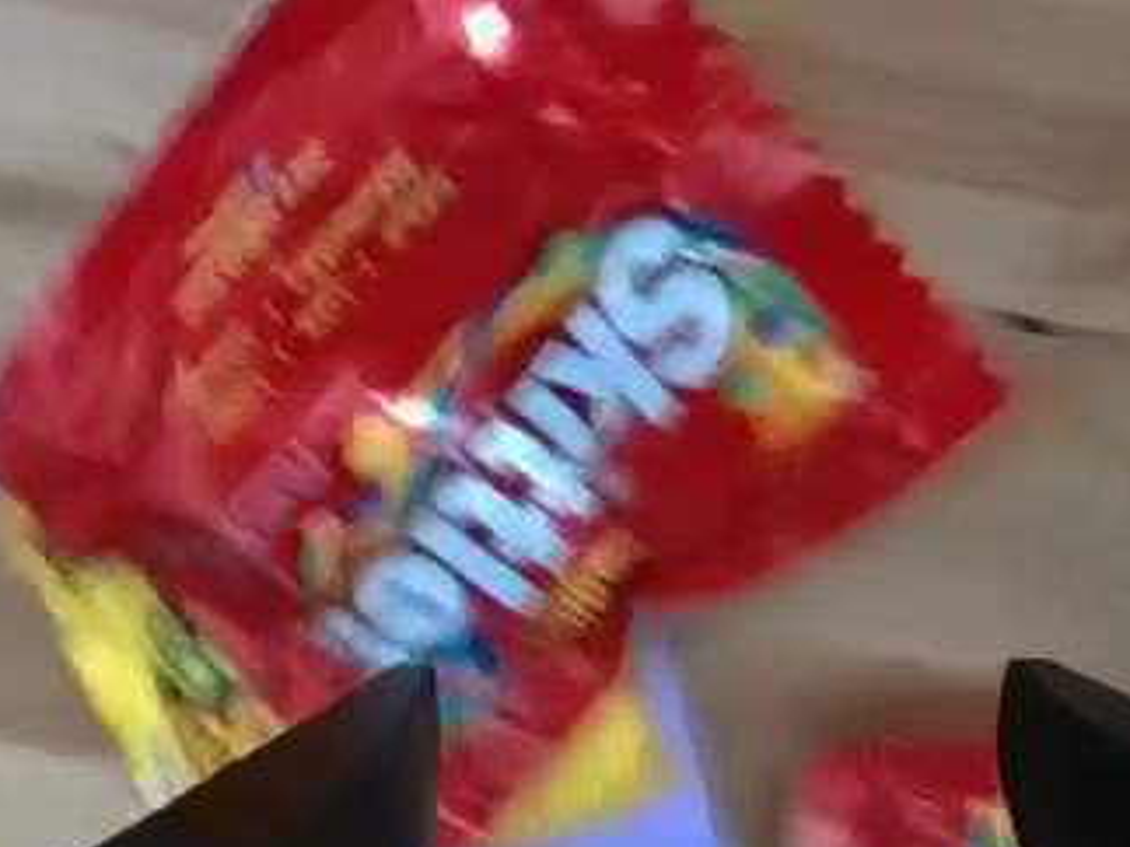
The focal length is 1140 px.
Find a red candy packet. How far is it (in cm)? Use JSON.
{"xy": [484, 358], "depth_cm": 11.2}
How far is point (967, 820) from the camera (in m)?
0.138
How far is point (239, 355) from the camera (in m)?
0.115
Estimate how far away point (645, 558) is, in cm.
12.3
